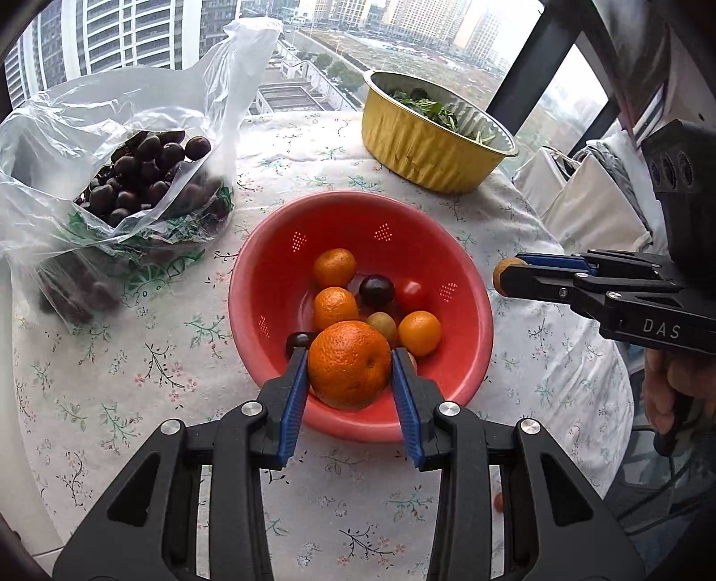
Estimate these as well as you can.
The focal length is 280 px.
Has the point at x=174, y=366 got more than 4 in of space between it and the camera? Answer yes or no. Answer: Yes.
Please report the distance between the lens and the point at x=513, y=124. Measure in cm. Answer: Close to 58.0 cm.
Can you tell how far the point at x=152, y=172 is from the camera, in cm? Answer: Roughly 21.7 cm.
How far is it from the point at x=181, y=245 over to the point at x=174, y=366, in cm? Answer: Looks like 9.9 cm.
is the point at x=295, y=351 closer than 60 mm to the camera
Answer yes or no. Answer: No.
